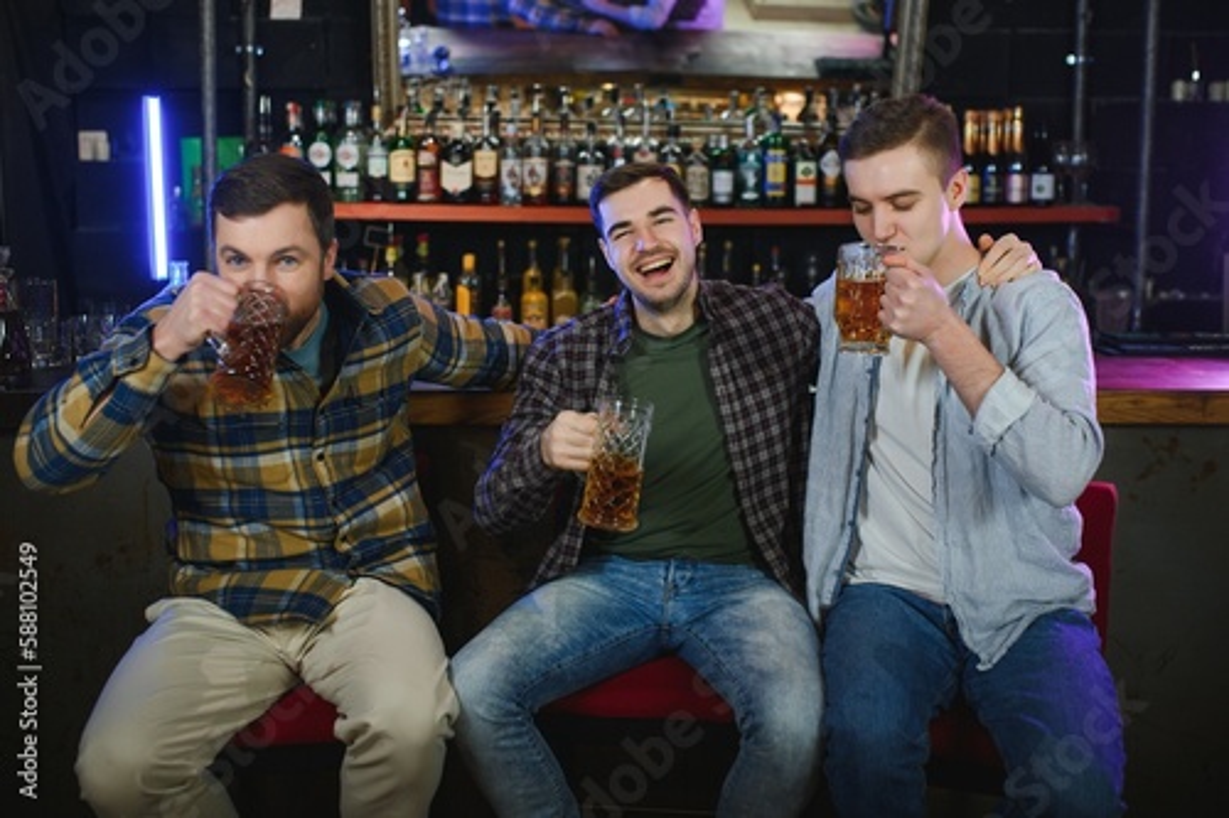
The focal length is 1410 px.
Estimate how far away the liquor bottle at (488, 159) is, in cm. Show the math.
Endpoints: (487, 102), (487, 203)
Real size ≈ 31.5 cm
Size in the image = 203 - 102 = 101 px
Distance = focal length × real size / size in the image = 1410 × 31.5 / 101 = 439.8 cm
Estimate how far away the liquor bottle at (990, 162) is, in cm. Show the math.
Endpoints: (992, 109), (992, 204)
Real size ≈ 31.7 cm
Size in the image = 204 - 109 = 95 px
Distance = focal length × real size / size in the image = 1410 × 31.7 / 95 = 470.5 cm
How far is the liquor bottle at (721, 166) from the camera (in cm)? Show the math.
Endpoints: (722, 133), (723, 206)
Real size ≈ 23.2 cm
Size in the image = √((723 - 722)² + (206 - 133)²) = 73 px
Distance = focal length × real size / size in the image = 1410 × 23.2 / 73 = 448.1 cm
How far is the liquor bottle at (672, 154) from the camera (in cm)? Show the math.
Endpoints: (677, 124), (678, 177)
Real size ≈ 16.8 cm
Size in the image = √((678 - 677)² + (177 - 124)²) = 53 px
Distance = focal length × real size / size in the image = 1410 × 16.8 / 53 = 446.9 cm
